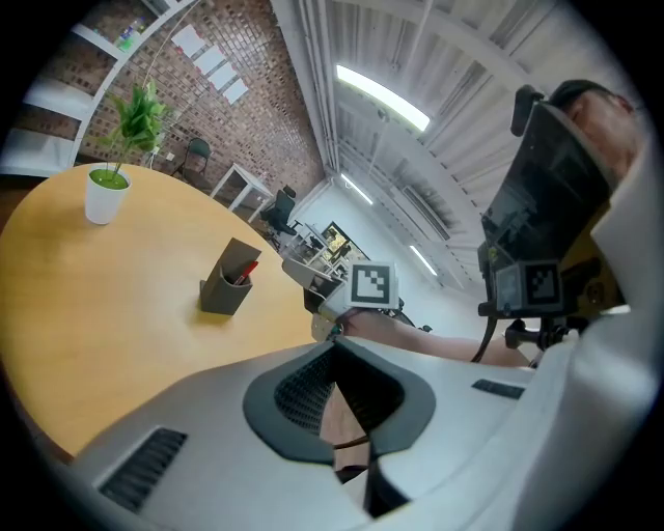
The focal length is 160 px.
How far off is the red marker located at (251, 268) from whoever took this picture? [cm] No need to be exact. It's about 35 centimetres away.
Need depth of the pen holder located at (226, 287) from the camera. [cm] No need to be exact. The depth is 29 centimetres.
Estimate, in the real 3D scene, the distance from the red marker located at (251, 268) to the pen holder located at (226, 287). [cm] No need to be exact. Roughly 8 centimetres.
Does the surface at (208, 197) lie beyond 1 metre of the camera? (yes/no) no
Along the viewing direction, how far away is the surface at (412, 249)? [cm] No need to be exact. 404 centimetres or so.
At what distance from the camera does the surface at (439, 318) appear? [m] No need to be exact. Looks like 3.57 metres.
